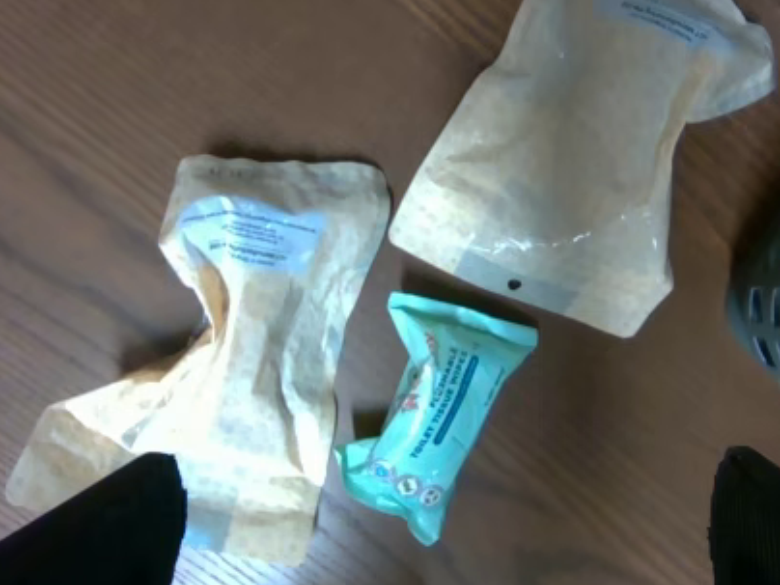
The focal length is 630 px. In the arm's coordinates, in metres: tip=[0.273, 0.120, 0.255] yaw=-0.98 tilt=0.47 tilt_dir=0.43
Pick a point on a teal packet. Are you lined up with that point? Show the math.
Teal packet: pixel (400, 466)
Spot straight below the gripper: (372, 327)
Error right in the picture ≈ 0.014 m
Error up in the picture ≈ -0.069 m
Picture right, in the arm's axes = (cos(yaw), sin(yaw)) = (cos(-0.98), sin(-0.98)) = (0.557, -0.830)
Picture up, in the arm's axes = (-sin(yaw), cos(yaw)) = (0.830, 0.557)
Move = error right × picture right + error up × picture up = 0.014 × (0.557, -0.830) + (-0.069) × (0.830, 0.557) = (-0.049, -0.050) m
Goal = tip + move = (0.273, 0.120) + (-0.049, -0.050) = (0.224, 0.070) m
Distance to move = √((-0.049)² + (-0.050)²) = 0.070 m
Lined up (within 0.02 m)? 0.070 ≥ 0.02, so no
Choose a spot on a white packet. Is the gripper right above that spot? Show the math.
White packet: pixel (636, 56)
Spot straight below the gripper: (372, 327)
Error right in the picture ≈ 0.133 m
Error up in the picture ≈ 0.143 m
Picture right, in the arm's axes = (cos(yaw), sin(yaw)) = (cos(-0.98), sin(-0.98)) = (0.557, -0.830)
Picture up, in the arm's axes = (-sin(yaw), cos(yaw)) = (0.830, 0.557)
Move = error right × picture right + error up × picture up = 0.133 × (0.557, -0.830) + 0.143 × (0.830, 0.557) = (0.193, -0.031) m
Goal = tip + move = (0.273, 0.120) + (0.193, -0.031) = (0.466, 0.089) m
Distance to move = √(0.193² + (-0.031)²) = 0.195 m
Lined up (within 0.02 m)? 0.195 ≥ 0.02, so no
